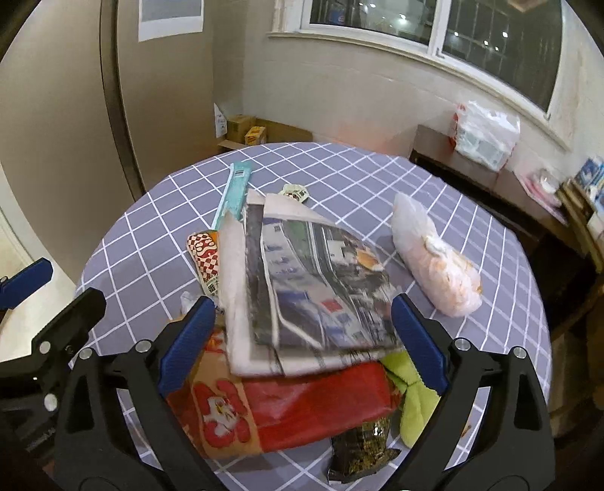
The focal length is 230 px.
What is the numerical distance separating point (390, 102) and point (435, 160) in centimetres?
48.3

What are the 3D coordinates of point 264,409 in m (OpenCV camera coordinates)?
(-0.018, 0.079, 0.081)

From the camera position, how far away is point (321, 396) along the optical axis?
0.089 meters

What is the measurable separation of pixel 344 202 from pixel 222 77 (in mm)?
1425

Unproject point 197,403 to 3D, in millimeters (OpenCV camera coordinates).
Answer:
(-50, 79, 78)

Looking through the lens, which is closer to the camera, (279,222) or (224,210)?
(279,222)

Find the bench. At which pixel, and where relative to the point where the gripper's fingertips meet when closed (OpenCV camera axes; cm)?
(462,165), offset (51.2, -25.7, 48.0)

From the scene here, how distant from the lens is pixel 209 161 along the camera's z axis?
31.1 cm

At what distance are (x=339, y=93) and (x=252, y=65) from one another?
0.544 m

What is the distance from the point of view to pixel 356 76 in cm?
88.0

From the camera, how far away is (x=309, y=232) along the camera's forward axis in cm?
16.4

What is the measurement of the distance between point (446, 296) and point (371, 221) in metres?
0.122

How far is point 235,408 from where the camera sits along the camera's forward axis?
80 mm

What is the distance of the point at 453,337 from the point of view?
161 mm

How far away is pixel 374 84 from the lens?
869 mm

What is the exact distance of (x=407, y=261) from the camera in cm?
20.1

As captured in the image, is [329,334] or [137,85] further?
[137,85]

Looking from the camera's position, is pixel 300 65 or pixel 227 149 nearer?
pixel 300 65

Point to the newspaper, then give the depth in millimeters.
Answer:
[317, 287], 126 millimeters
